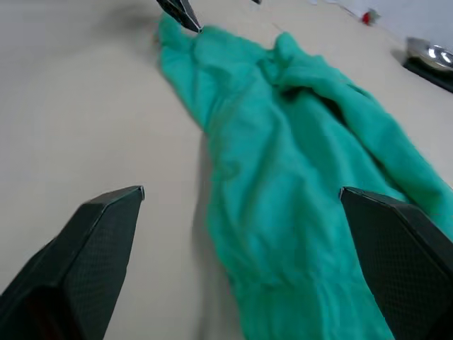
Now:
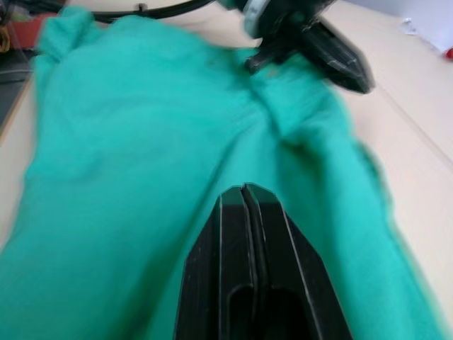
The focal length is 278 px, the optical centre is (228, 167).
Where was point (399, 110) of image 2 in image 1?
hidden
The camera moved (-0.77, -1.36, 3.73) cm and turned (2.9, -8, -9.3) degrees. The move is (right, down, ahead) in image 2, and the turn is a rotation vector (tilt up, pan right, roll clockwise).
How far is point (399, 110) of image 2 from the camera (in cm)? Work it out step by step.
Match in image 1: hidden, so can't triangulate
Estimated depth ~ 32.7 cm
